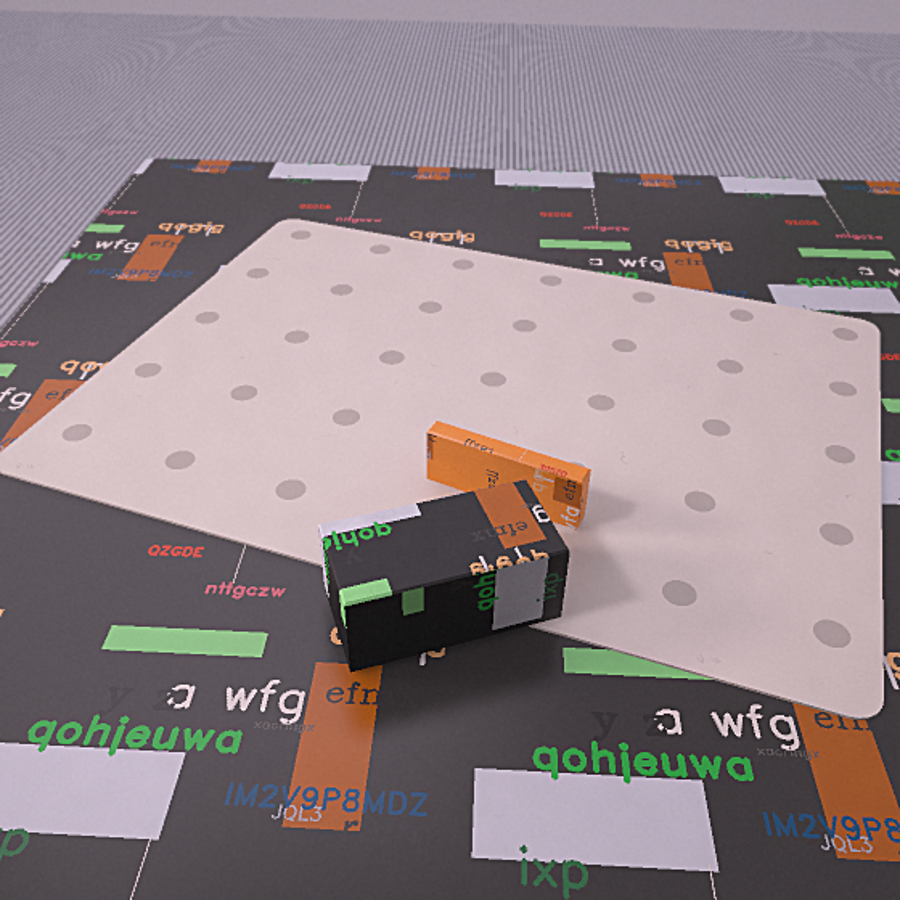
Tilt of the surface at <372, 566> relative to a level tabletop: 0 deg
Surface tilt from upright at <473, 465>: 0 deg
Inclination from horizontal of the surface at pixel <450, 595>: 90 deg
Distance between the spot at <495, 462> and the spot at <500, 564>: 0.071 m
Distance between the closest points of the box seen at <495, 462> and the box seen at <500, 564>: 0.018 m
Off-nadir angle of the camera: 51 deg
